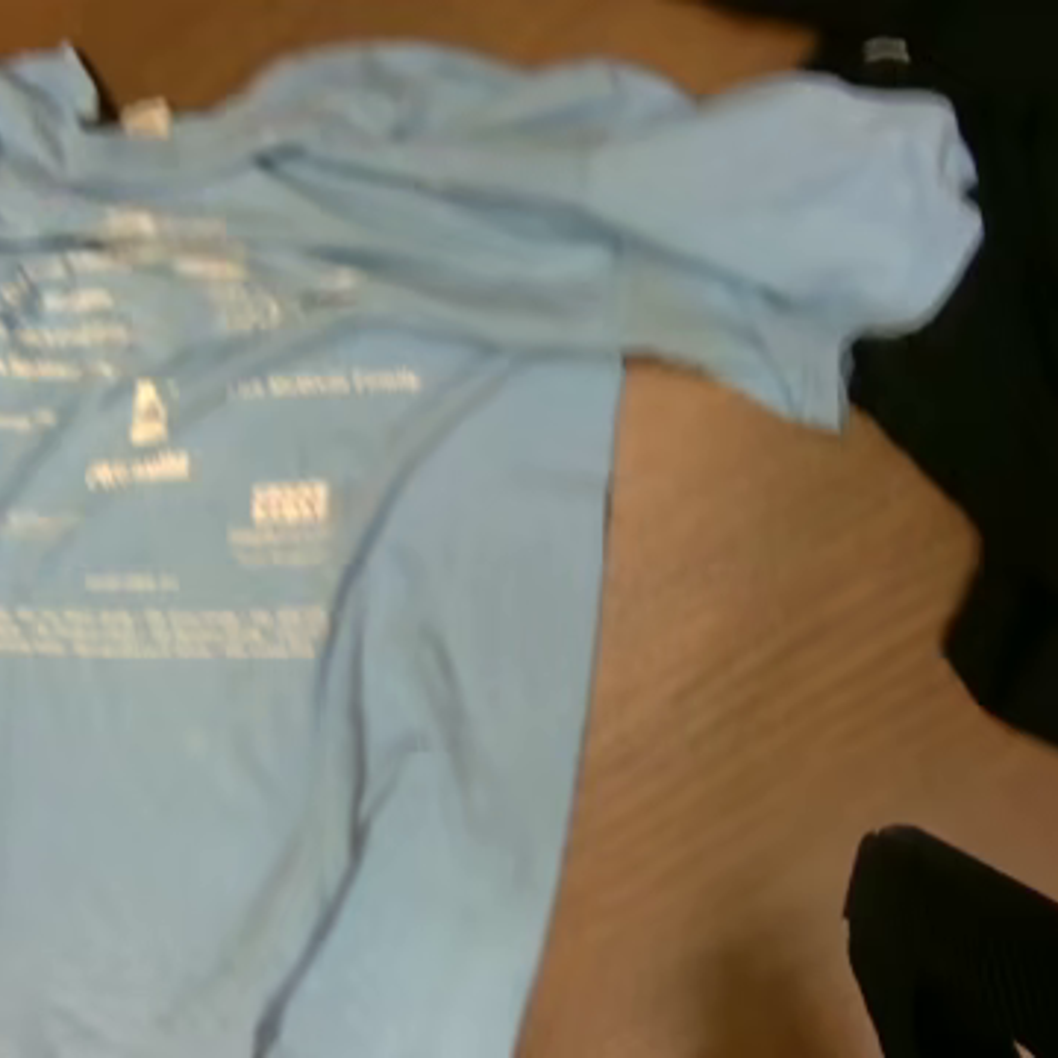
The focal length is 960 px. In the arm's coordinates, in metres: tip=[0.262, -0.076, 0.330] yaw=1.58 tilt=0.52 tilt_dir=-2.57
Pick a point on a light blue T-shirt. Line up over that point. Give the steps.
Light blue T-shirt: pixel (216, 348)
Where the gripper would land: (637, 607)
Gap right in the image ~ -0.212 m
Gap up in the image ~ 0.128 m
Image right, in the arm's axes = (cos(yaw), sin(yaw)) = (cos(1.58), sin(1.58)) = (-0.009, 1.000)
Image up, in the arm's axes = (-sin(yaw), cos(yaw)) = (-1.000, -0.009)
Move = gap right * image right + gap up * image up = -0.212 * (-0.009, 1.000) + 0.128 * (-1.000, -0.009) = (-0.126, -0.213) m
Goal = tip + move = (0.262, -0.076) + (-0.126, -0.213) = (0.136, -0.289) m
Length of the move = sqrt((-0.126)**2 + (-0.213)**2) = 0.247 m
Lined up before moving (within 0.02 m)? 0.247 >= 0.02, so no
